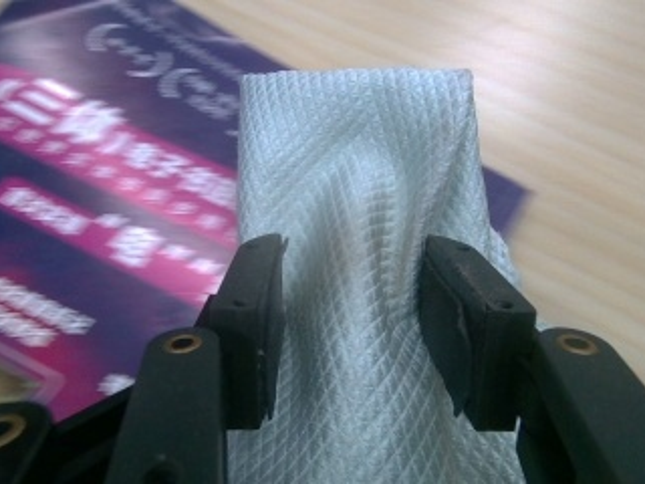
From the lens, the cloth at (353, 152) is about 10.2 centimeters away.
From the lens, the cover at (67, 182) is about 13.0 centimeters away.
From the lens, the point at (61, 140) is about 13.7 centimeters away.
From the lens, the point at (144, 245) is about 12.2 centimeters away.
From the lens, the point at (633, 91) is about 16.6 centimeters away.
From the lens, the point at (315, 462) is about 7.9 centimeters away.
